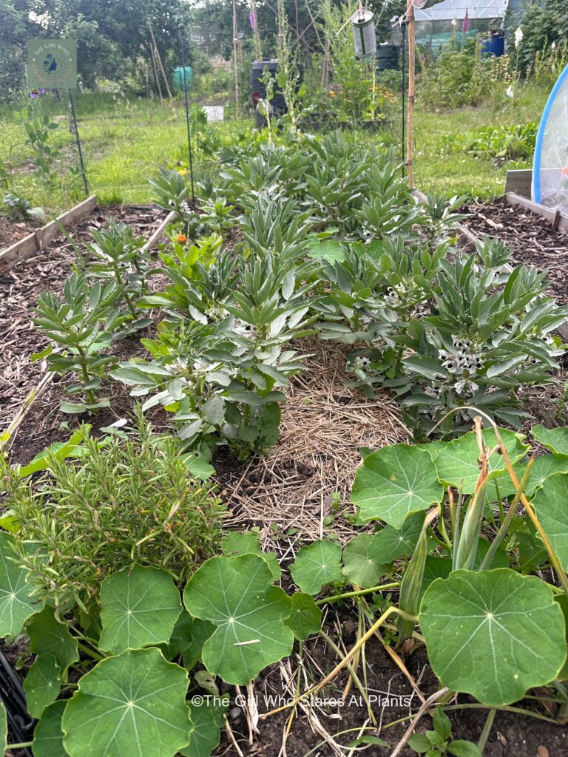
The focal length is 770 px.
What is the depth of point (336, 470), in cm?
184.2
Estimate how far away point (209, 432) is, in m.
1.826
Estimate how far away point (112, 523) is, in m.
1.386
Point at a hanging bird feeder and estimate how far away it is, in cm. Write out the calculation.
Location: (364, 33)
Edges: (361, 5), (366, 58)
Span in pixels = sqrt((366 - 361)^2 + (58 - 5)^2) = 53 px
Physical span ≈ 25.5 cm
Distance = focal length * physical span / span in pixels = 770 * 25.5 / 53 = 370.5 cm
